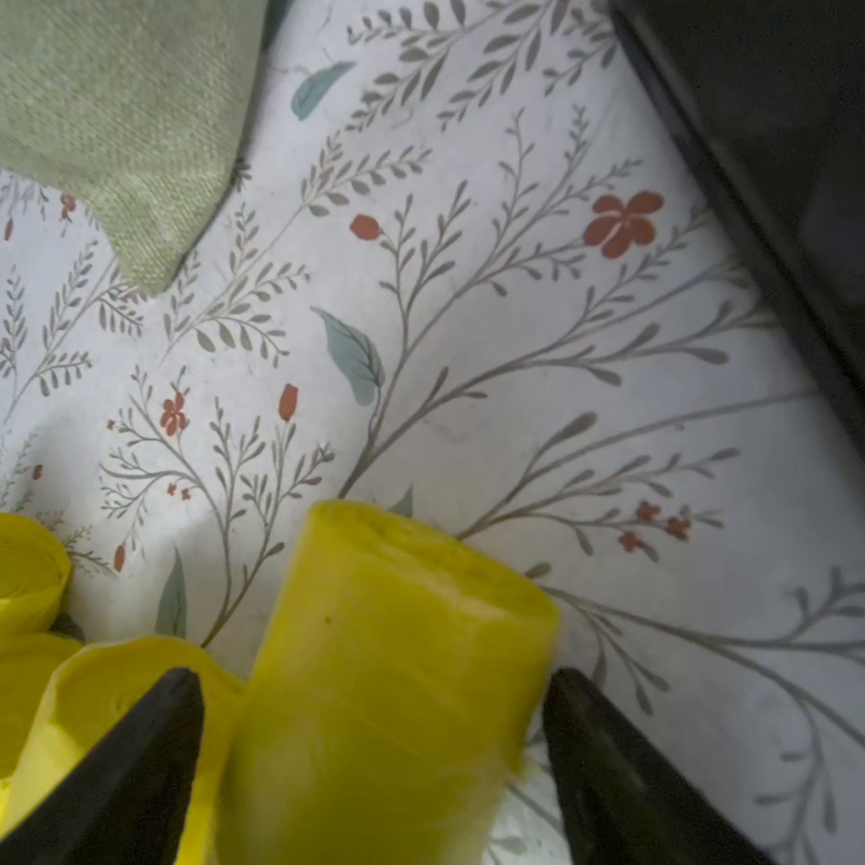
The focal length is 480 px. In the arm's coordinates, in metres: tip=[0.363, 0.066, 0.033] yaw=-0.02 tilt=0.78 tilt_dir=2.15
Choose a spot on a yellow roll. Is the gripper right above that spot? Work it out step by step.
Yellow roll: pixel (381, 658)
Going straight down, the gripper lands at: (374, 699)
Gap right in the image: about 0.013 m
Gap up in the image: about 0.013 m
Image right, in the arm's axes = (cos(yaw), sin(yaw)) = (cos(-0.02), sin(-0.02)) = (1.000, -0.020)
Image up, in the arm's axes = (-sin(yaw), cos(yaw)) = (0.020, 1.000)
Move = gap right * image right + gap up * image up = 0.013 * (1.000, -0.020) + 0.013 * (0.020, 1.000) = (0.013, 0.013) m
Goal = tip + move = (0.363, 0.066) + (0.013, 0.013) = (0.376, 0.079) m
Length of the move = sqrt(0.013^2 + 0.013^2) = 0.018 m
Lined up (within 0.02 m)? 0.018 < 0.02, so yes
